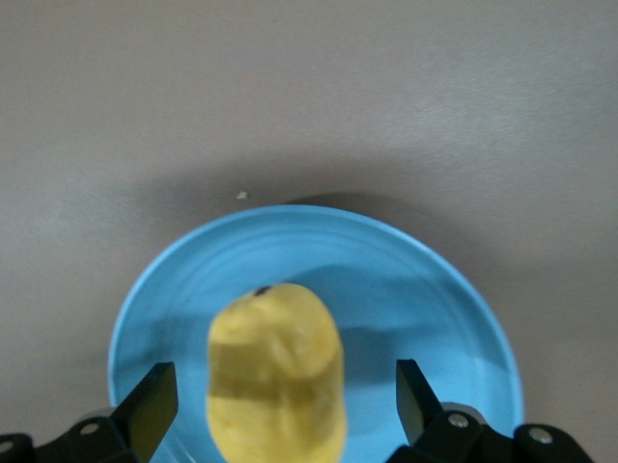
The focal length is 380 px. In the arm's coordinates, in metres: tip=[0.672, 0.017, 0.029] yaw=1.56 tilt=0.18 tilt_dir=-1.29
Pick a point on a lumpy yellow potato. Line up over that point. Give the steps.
Lumpy yellow potato: pixel (277, 370)
Where the gripper would land: (286, 368)
Error right in the image ≈ 0.001 m
Error up in the image ≈ 0.008 m
Image right, in the arm's axes = (cos(yaw), sin(yaw)) = (cos(1.56), sin(1.56)) = (0.011, 1.000)
Image up, in the arm's axes = (-sin(yaw), cos(yaw)) = (-1.000, 0.011)
Move = error right × image right + error up × image up = 0.001 × (0.011, 1.000) + 0.008 × (-1.000, 0.011) = (-0.008, 0.001) m
Target = tip + move = (0.672, 0.017) + (-0.008, 0.001) = (0.664, 0.018) m
Length of the move = √((-0.008)² + 0.001²) = 0.008 m
Already lined up (within 0.02 m)? 0.008 < 0.02, so yes
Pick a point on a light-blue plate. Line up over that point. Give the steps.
Light-blue plate: pixel (424, 319)
Where the gripper would land: (286, 368)
Error right in the image ≈ 0.061 m
Error up in the image ≈ 0.016 m
Image right, in the arm's axes = (cos(yaw), sin(yaw)) = (cos(1.56), sin(1.56)) = (0.011, 1.000)
Image up, in the arm's axes = (-sin(yaw), cos(yaw)) = (-1.000, 0.011)
Move = error right × image right + error up × image up = 0.061 × (0.011, 1.000) + 0.016 × (-1.000, 0.011) = (-0.015, 0.061) m
Target = tip + move = (0.672, 0.017) + (-0.015, 0.061) = (0.657, 0.078) m
Length of the move = √((-0.015)² + 0.061²) = 0.063 m
Already lined up (within 0.02 m)? 0.063 ≥ 0.02, so no
